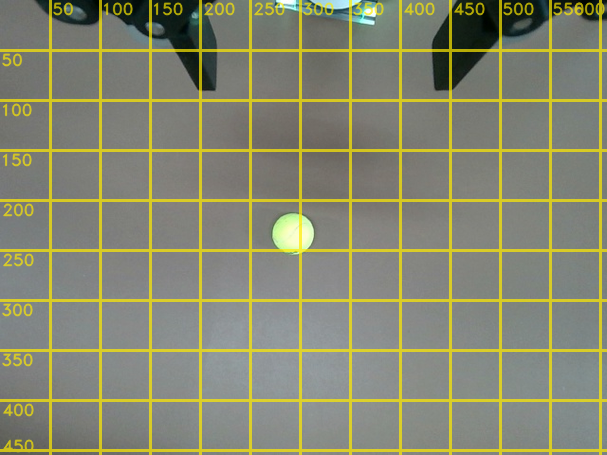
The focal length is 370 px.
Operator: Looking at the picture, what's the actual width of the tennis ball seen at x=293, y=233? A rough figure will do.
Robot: 7 centimeters.
